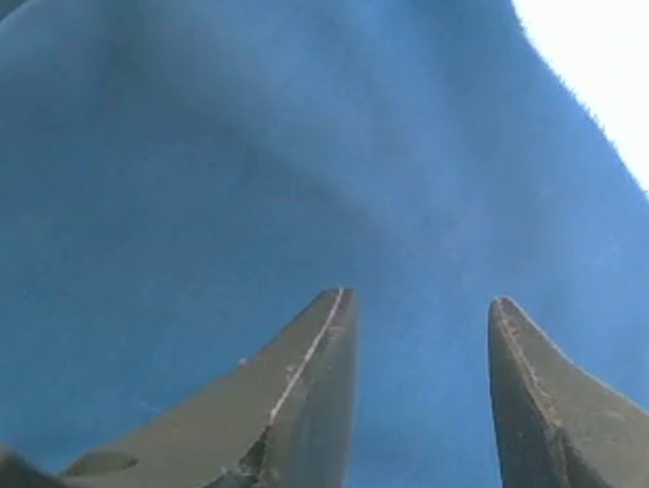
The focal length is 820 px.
What depth would a depth sensor at the camera report for pixel (x=218, y=355)? Answer in inches. Round it. Leave out the unit.
Answer:
7
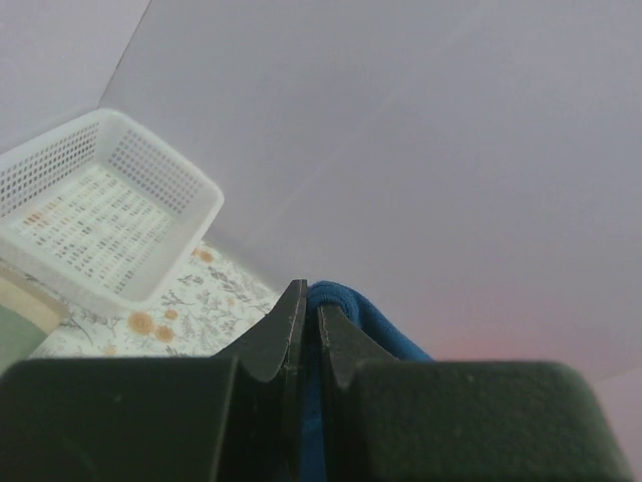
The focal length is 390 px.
What depth would a depth sensor at the camera report for pixel (x=572, y=152)? Answer in inches. Round it. Leave out the unit.
Answer:
26
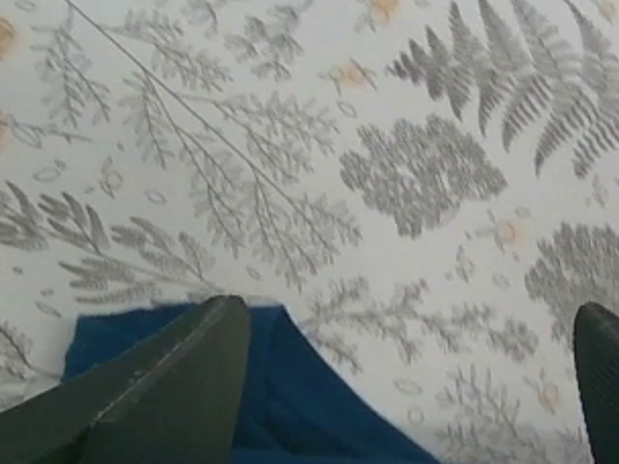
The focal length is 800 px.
What depth would a depth sensor at the camera report for pixel (x=45, y=452)? Answer in inches. Round it. Leave out the unit.
Answer:
3
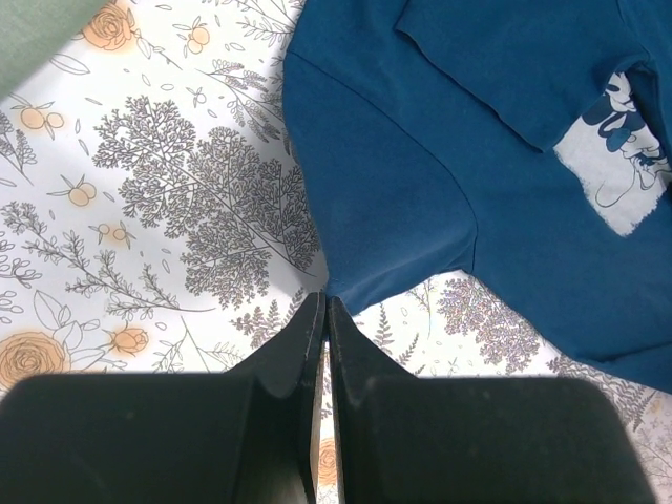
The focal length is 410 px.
What depth would a depth sensor at the camera report for pixel (x=95, y=224)? Answer in inches. Round it. Leave out the unit.
Answer:
10
